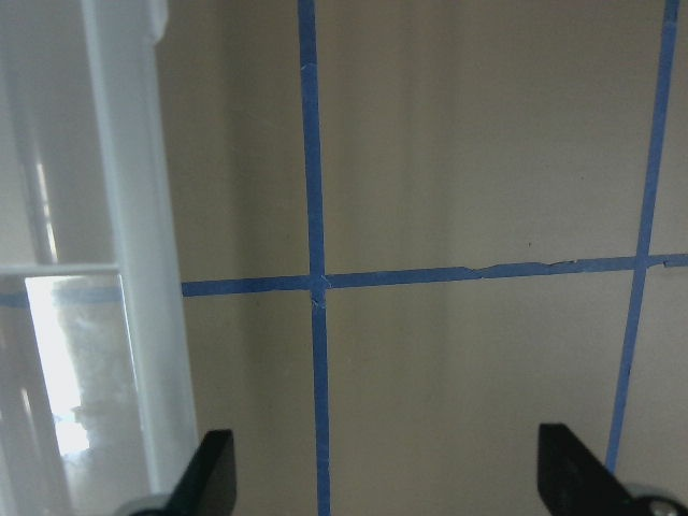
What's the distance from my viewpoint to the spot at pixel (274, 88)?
30.0 cm

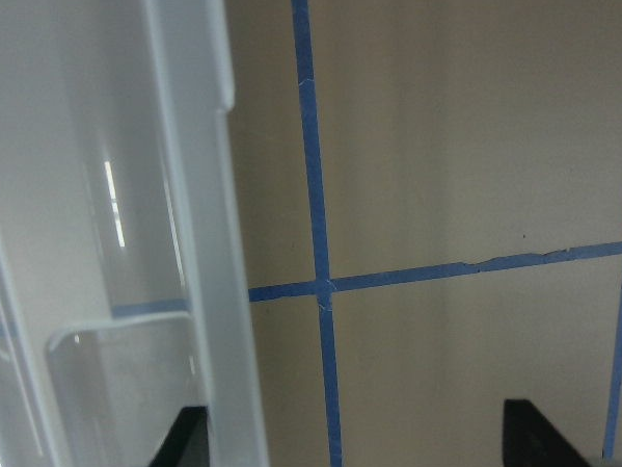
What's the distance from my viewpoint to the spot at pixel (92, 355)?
32.7 cm

